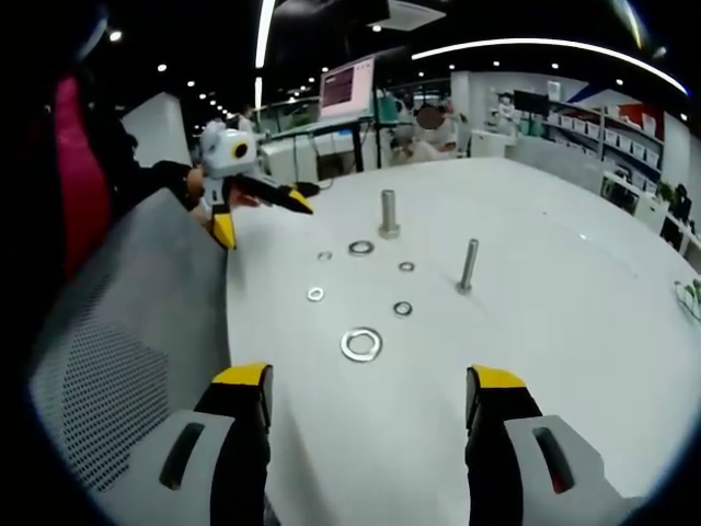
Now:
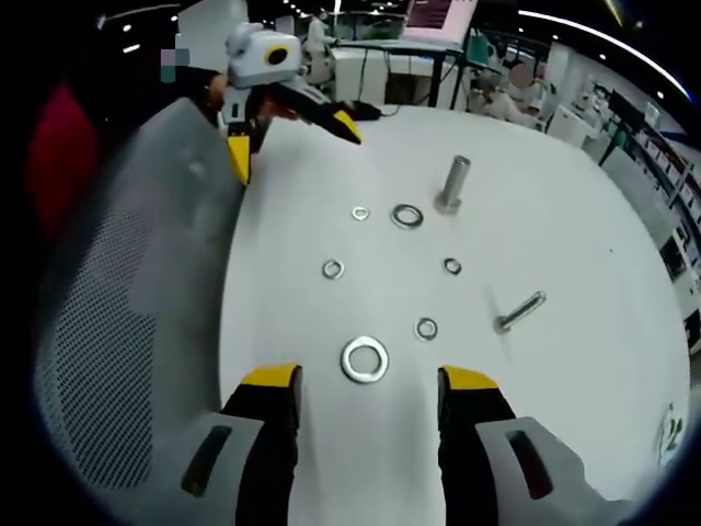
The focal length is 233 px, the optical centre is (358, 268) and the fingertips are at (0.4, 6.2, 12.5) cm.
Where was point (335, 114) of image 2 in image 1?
[289, 193]
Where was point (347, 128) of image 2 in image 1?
[300, 203]
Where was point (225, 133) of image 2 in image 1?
[209, 213]
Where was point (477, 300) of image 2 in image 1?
[436, 280]
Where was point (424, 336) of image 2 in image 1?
[402, 314]
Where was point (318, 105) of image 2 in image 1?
[274, 189]
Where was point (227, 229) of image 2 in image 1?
[219, 293]
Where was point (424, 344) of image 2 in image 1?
[403, 319]
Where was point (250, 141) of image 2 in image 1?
[230, 218]
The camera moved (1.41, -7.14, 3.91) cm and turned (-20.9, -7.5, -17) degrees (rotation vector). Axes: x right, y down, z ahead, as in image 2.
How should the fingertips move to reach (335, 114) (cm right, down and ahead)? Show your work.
Same point in image 1: (289, 193)
Lens distortion: too large to triangulate
Depth ≈ 21.6 cm
Right of the camera ≈ -2.5 cm
Down from the camera ≈ -17.0 cm
Offset = (right, down, depth) − fingertips = (-2.5, -17.0, 21.6) − (0.4, 6.2, 12.5) = (-2.9, -23.2, 9.1) cm
Is that point where the fingertips would close? no
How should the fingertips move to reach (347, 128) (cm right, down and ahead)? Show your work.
Same point in image 1: (300, 203)
Lens distortion: too large to triangulate
Depth ≈ 22.2 cm
Right of the camera ≈ -1.2 cm
Down from the camera ≈ -15.3 cm
Offset = (right, down, depth) − fingertips = (-1.2, -15.3, 22.2) − (0.4, 6.2, 12.5) = (-1.6, -21.5, 9.7) cm
Is that point where the fingertips would close? no
